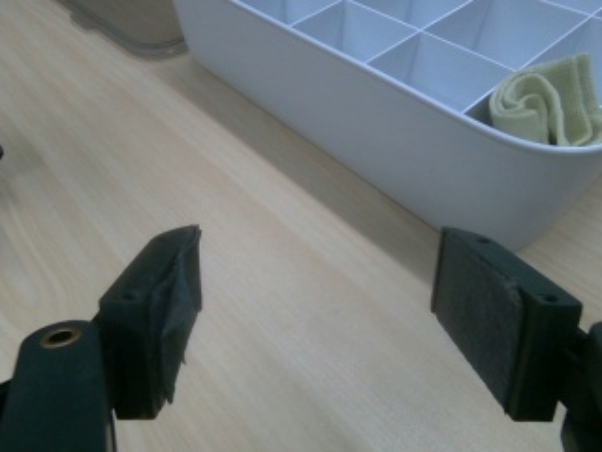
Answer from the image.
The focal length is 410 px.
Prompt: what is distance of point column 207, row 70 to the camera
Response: 12.9in

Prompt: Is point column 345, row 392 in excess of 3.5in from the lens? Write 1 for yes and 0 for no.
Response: 1

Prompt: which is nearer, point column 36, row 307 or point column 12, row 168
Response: Point column 36, row 307

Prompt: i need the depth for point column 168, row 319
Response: 2.9in

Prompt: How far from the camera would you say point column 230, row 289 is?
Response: 8.2in

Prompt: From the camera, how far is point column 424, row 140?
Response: 7.2in

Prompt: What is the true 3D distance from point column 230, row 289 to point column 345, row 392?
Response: 2.9in

